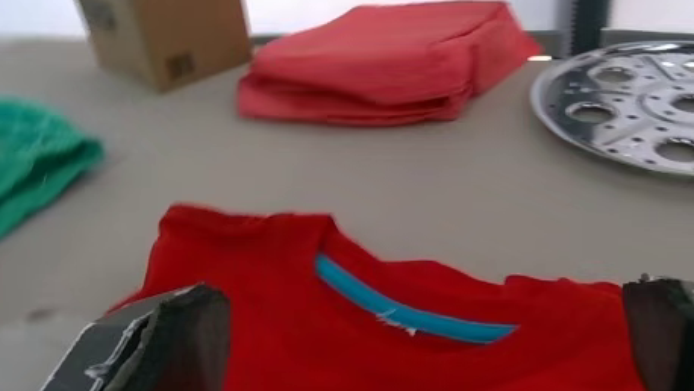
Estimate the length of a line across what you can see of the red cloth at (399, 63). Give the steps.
Actual size ~ 22.3 cm
Endpoints: (248, 72), (527, 57)
Size in pixels = sqrt((527 - 248)**2 + (72 - 57)**2) = 279 px
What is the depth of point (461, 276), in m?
0.267
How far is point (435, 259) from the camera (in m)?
0.284
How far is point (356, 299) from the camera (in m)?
0.254
